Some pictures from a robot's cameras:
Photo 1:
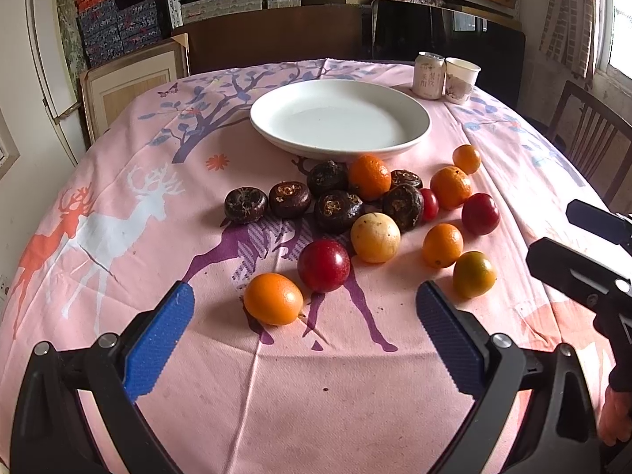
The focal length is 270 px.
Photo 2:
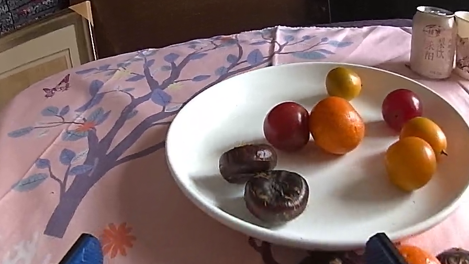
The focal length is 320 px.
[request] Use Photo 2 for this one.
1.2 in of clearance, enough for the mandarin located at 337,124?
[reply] No
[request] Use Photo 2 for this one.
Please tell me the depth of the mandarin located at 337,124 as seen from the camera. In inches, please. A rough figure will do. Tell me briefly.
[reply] About 9 in from the camera.
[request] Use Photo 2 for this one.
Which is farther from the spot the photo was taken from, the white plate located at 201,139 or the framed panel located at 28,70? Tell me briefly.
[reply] The framed panel is deeper.
